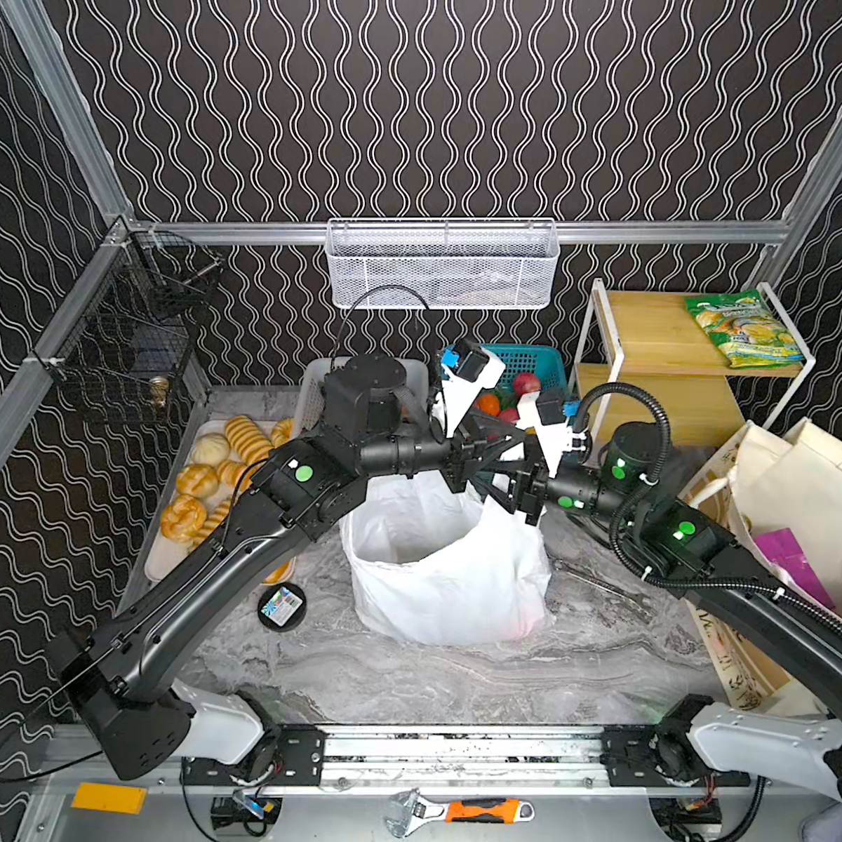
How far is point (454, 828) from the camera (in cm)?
70.9
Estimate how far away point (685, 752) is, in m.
0.66
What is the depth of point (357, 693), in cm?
81.9
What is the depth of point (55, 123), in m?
0.79
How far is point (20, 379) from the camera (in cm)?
69.1
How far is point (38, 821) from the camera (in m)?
0.71
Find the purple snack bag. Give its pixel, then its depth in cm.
(782, 546), 80.5 cm
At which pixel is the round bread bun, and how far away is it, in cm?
(186, 516), 96.4 cm
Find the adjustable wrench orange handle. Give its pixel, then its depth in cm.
(406, 814), 71.5 cm
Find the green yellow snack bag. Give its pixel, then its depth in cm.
(749, 335), 80.0 cm
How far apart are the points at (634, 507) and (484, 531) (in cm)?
19.7
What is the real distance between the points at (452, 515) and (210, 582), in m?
0.49
